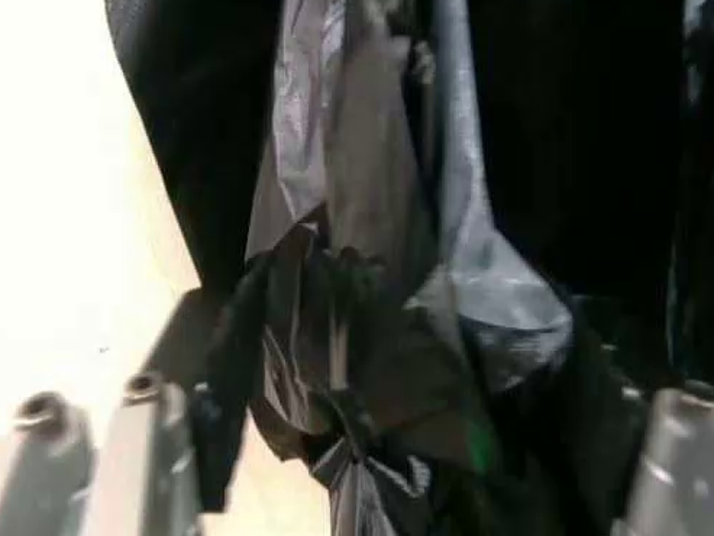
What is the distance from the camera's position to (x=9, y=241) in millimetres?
260

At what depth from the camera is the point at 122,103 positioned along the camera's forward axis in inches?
8.63

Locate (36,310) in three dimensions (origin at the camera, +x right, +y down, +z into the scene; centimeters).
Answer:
(-19.9, 2.0, 28.8)

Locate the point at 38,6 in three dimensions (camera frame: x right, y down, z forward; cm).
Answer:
(-13.2, -8.1, 19.4)

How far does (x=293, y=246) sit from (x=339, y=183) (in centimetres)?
2.1

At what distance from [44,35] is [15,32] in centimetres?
1.2

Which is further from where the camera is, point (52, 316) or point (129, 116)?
point (52, 316)

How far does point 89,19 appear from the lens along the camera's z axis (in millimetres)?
198

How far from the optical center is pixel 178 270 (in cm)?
27.5

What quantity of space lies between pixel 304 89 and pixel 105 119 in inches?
5.66

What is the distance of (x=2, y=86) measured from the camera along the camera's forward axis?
0.21 m

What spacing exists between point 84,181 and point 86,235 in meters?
0.03

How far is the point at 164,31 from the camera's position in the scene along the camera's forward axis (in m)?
0.14

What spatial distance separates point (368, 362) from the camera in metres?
0.13

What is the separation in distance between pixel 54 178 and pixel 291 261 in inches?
6.89

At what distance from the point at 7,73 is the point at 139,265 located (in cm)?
9.6

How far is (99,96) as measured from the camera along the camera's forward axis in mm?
217

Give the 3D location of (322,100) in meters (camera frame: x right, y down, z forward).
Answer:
(-0.009, -0.033, 0.124)

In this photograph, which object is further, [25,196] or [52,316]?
[52,316]

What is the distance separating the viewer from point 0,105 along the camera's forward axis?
0.710 feet
